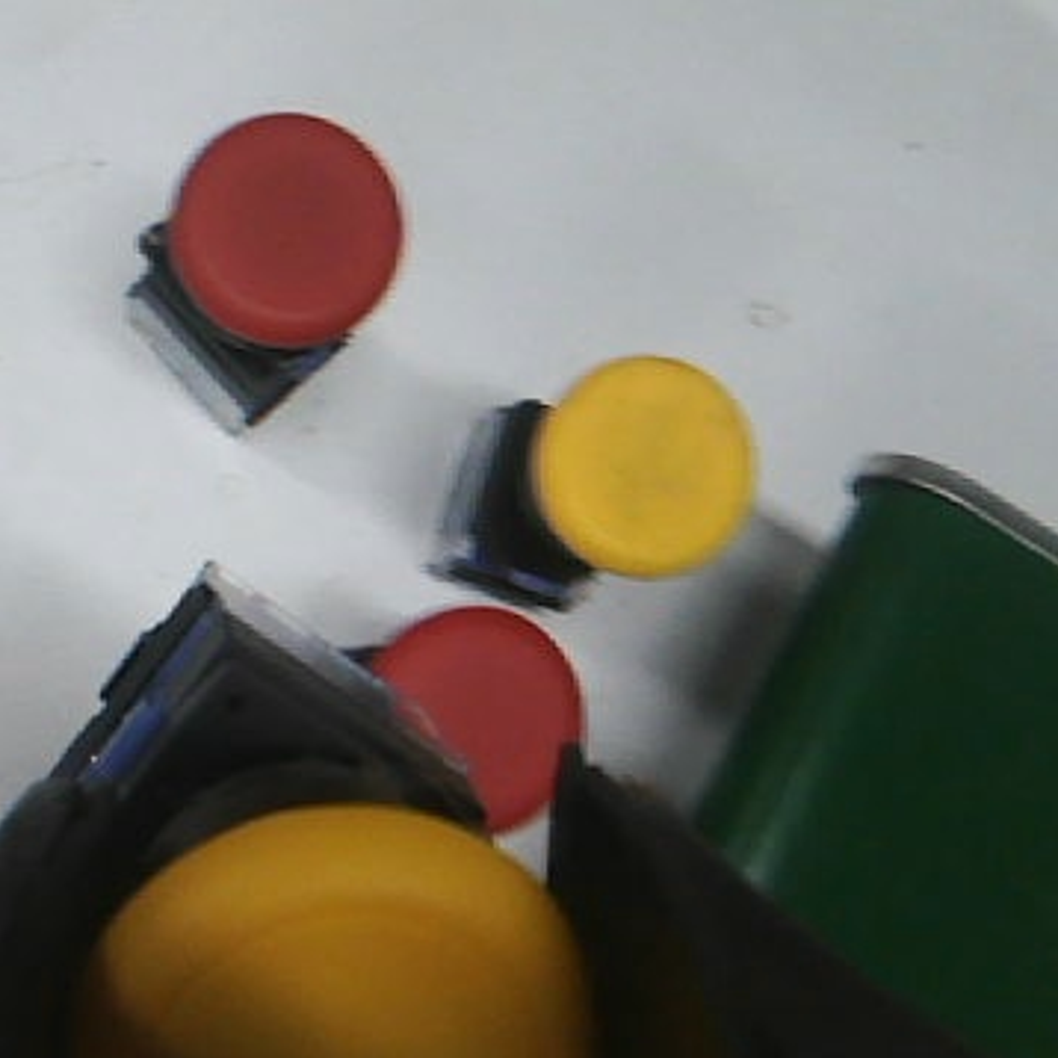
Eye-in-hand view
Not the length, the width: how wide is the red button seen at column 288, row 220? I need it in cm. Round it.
4 cm.
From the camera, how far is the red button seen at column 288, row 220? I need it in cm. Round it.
23 cm.
